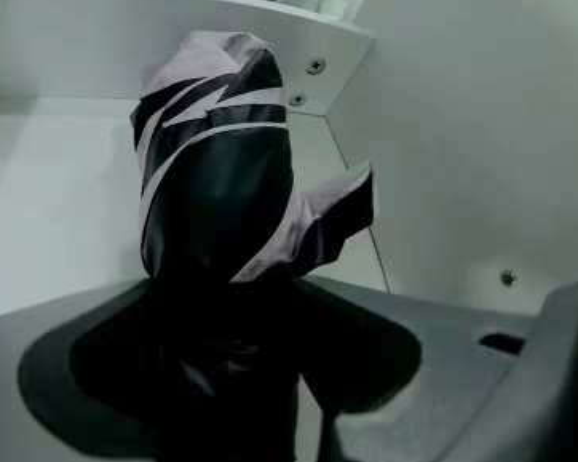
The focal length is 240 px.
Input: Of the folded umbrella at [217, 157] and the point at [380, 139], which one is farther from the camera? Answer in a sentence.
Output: The point at [380, 139] is farther.
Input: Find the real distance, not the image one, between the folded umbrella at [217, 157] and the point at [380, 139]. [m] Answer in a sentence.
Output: They're about 0.148 m apart.
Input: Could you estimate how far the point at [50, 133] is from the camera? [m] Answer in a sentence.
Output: It's roughly 0.101 m from the lens.
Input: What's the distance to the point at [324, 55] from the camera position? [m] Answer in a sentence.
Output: I'd estimate 0.163 m.
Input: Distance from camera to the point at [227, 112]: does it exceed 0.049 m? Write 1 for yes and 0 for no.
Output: 1
